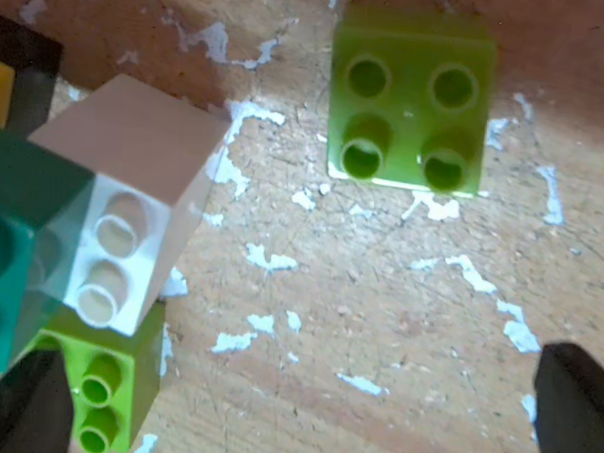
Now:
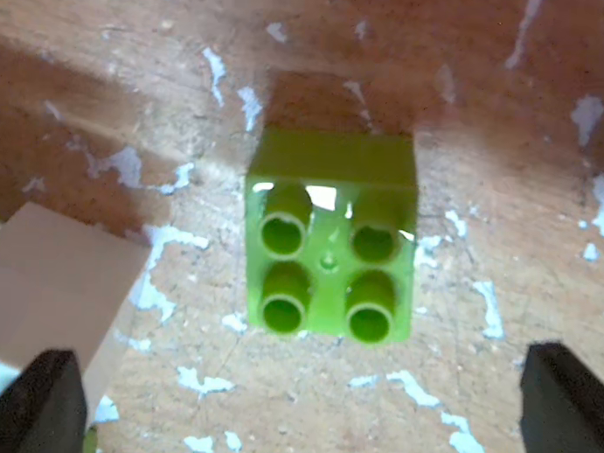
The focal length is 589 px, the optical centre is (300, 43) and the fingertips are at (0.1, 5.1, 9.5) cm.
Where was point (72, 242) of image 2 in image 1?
[160, 108]
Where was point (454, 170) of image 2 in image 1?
[524, 51]
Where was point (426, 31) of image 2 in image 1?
out of view
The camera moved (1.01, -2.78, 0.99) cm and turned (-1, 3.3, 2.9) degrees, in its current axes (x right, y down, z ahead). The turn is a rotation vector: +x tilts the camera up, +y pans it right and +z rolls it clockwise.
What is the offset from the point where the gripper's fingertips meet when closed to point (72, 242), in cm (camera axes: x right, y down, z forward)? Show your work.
Same point in image 1: (160, 108)
Lens distortion: small
With the camera's turn undone = (160, 108) rotated by (1, -3.3, -2.9) degrees = (127, 106)
Parallax in y = 106 - 242 = -136 px
Pixels from centre = 106 - 43 = 63 px
Depth = (focal length * move down - pixels from centre * move ahead) / parallax = (589 * (-2.78) - 63 * 0.99) / (-136) = (-1637.42 - 62.37) / (-136) = -1699.79 / (-136) = 12.5 cm
Right of the camera: about -4.8 cm
Down from the camera: about 3.9 cm
From the fingertips = (right, down, depth) - fingertips = (-4.8, 3.9, 12.5) - (0.1, 5.1, 9.5) = (-4.9, -1.2, 3.0) cm
Between the fingers? no
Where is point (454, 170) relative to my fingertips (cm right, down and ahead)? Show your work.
Same point in image 1: (524, 51)
Lens distortion: small
With the camera's turn undone = (524, 51) rotated by (1, -3.3, -2.9) degrees = (486, 30)
Parallax in y = 30 - 170 = -140 px
Pixels from centre = 30 - 43 = -13 px
Depth = (focal length * move down - pixels from centre * move ahead) / parallax = (589 * (-2.78) - (-13) * 0.99) / (-140) = (-1637.42 - (-12.87)) / (-140) = -1624.55 / (-140) = 11.6 cm
Right of the camera: about 3.0 cm
Down from the camera: about 2.3 cm
From the fingertips = (right, down, depth) - fingertips = (3.0, 2.3, 11.6) - (0.1, 5.1, 9.5) = (2.9, -2.8, 2.1) cm
Between the fingers? no
